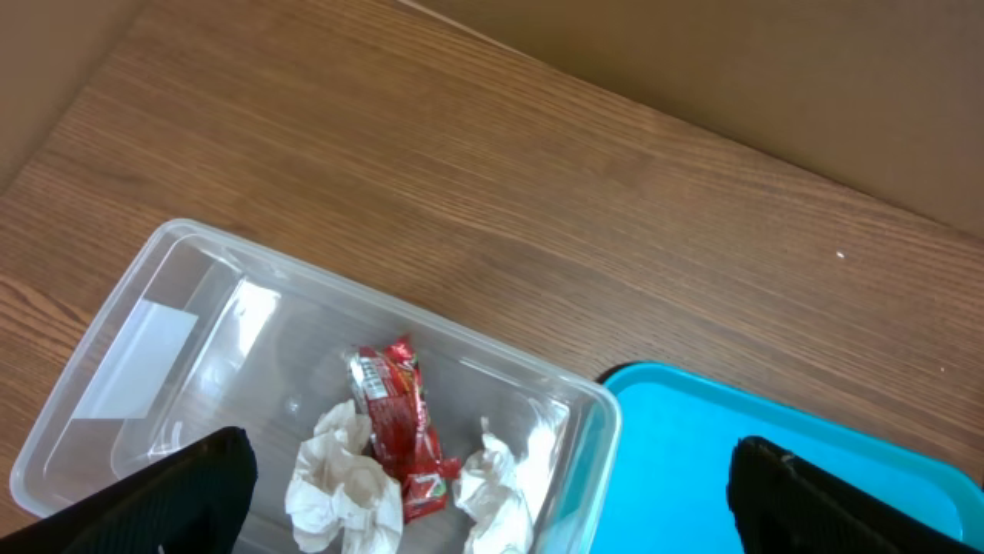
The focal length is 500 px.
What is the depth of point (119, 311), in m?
0.310
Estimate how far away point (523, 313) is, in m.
0.413
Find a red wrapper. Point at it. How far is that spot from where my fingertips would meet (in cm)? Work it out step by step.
Where the fingertips would meet: at (488, 455), depth ~ 9.5 cm
Red wrapper: at (385, 371), depth ~ 35.8 cm
Ahead = object depth - fingertip depth = 35.8 - 9.5 = 26.3 cm
Right of the fingertips ~ -7.7 cm
Down from the fingertips ~ 3.3 cm
Straight-line distance = sqrt(ahead**2 + right**2 + down**2) = sqrt(26.3**2 + (-7.7)**2 + 3.3**2) = 27.6 cm
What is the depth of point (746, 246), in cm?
42.9
